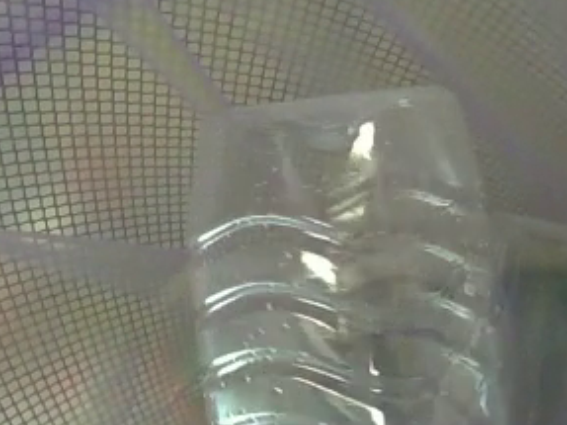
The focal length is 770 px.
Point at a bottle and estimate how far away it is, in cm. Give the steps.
Location: (344, 252)
Edge pixels: (204, 385), (498, 362)
Size in pixels = √((498 − 204)² + (385 − 362)²) = 295 px
Physical size ≈ 6.1 cm
Depth = focal length × physical size / size in pixels = 770 × 6.1 / 295 = 15.9 cm
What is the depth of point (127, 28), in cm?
15.4
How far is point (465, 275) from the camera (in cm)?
15.8
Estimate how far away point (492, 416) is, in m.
0.16
